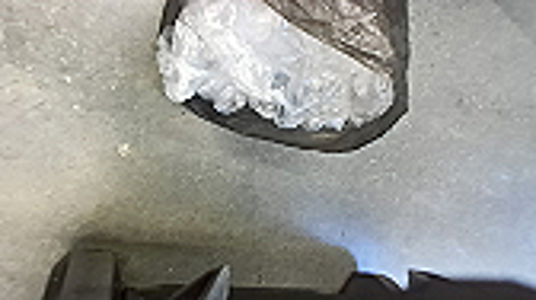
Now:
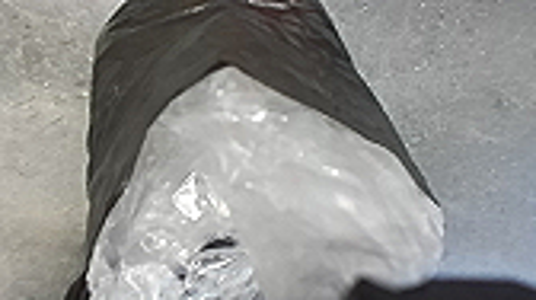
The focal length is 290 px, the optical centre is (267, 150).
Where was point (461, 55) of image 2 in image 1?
[428, 56]
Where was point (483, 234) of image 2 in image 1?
[441, 221]
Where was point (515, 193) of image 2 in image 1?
[471, 184]
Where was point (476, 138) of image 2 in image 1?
[439, 133]
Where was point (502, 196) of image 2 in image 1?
[460, 186]
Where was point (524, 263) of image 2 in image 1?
[477, 247]
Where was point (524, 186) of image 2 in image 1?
[480, 178]
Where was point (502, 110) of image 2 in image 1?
[463, 108]
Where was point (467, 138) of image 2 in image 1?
[431, 133]
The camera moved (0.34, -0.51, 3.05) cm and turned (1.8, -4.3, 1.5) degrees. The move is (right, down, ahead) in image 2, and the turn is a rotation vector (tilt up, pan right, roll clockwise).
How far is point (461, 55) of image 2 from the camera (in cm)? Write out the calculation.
Same point in image 1: (428, 56)
Lens distortion: small
Without the rotation = (428, 56) rotated by (-1.8, 4.3, -1.5) degrees = (453, 57)
Parallax in x = 453 - 461 = -8 px, too small to triangulate
Depth ≈ 64.7 cm
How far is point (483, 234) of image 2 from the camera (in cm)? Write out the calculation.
Same point in image 1: (441, 221)
Lens distortion: small
Without the rotation = (441, 221) rotated by (-1.8, 4.3, -1.5) degrees = (476, 229)
Parallax in x = 476 - 483 = -7 px, too small to triangulate
Depth ≈ 79.7 cm
